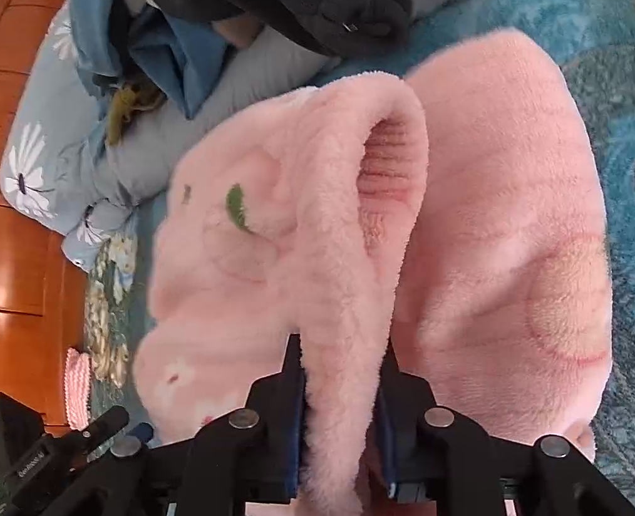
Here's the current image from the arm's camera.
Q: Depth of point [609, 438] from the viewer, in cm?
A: 11.4 centimetres or so.
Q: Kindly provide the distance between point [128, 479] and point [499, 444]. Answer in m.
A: Best guess: 0.080 metres.
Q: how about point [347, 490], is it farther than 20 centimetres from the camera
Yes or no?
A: no
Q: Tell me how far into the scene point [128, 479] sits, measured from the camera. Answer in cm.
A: Roughly 6.1 centimetres from the viewpoint.
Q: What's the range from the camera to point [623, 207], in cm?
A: Looks like 12.3 centimetres.
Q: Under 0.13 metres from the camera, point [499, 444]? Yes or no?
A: yes
